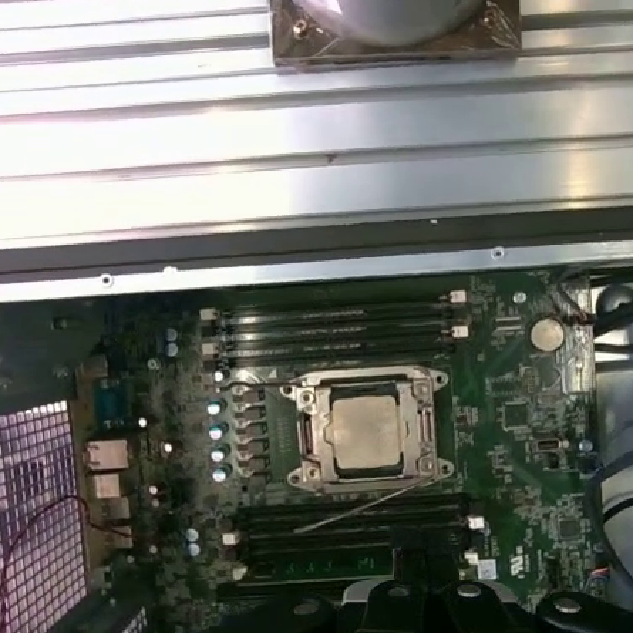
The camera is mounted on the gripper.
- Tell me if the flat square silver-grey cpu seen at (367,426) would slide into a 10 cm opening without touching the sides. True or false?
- true
